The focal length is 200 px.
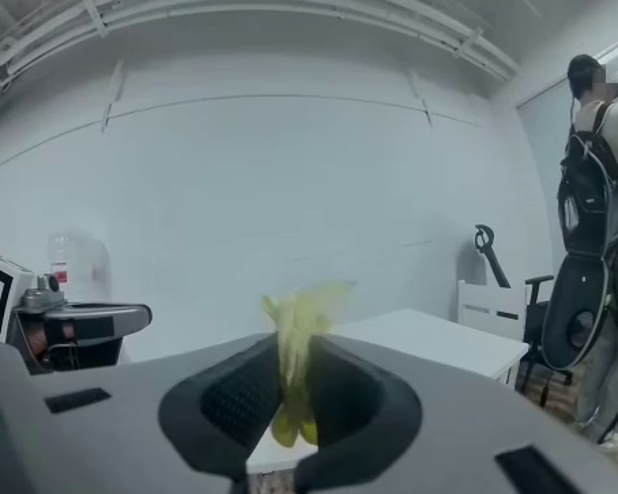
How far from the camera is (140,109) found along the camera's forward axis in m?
0.98

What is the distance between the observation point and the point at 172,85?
1.03 meters

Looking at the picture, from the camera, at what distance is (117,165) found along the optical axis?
94.1cm

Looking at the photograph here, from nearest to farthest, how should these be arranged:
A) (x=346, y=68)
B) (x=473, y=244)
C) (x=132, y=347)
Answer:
(x=132, y=347) < (x=346, y=68) < (x=473, y=244)

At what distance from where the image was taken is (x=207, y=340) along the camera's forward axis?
103.0 centimetres

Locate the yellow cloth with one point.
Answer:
(305,323)

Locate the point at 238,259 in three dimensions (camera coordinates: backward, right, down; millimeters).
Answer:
(-1095, -384, 71)

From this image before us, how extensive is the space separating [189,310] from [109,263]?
1.921 ft

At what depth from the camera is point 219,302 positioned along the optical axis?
1060 mm

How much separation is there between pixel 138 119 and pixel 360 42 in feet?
6.64

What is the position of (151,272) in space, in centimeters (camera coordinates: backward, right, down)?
(-98.4, -88.0, 16.1)

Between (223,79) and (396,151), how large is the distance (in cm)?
135.9

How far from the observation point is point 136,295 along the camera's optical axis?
0.96m

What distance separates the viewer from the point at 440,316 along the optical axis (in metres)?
1.36

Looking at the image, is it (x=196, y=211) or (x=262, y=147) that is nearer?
(x=196, y=211)

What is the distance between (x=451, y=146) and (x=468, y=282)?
116.9cm

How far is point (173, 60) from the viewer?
102.5cm

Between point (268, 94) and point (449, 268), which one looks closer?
point (268, 94)
